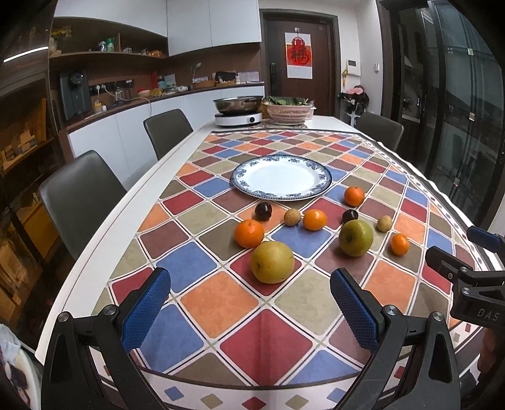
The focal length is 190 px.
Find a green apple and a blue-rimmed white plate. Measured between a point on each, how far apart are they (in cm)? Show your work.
Green apple: at (272, 259), depth ~ 19.6 cm
Blue-rimmed white plate: at (277, 177), depth ~ 42.3 cm
Gap across the image ~ 13.5 cm
Depth gap = 42.3 - 19.6 = 22.7 cm
Distance = sqrt(gap across the image**2 + depth gap**2) = sqrt(13.5**2 + 22.7**2) = 26.4 cm
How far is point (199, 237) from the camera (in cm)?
28.7
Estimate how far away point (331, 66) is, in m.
1.787
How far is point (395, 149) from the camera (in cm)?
63.6
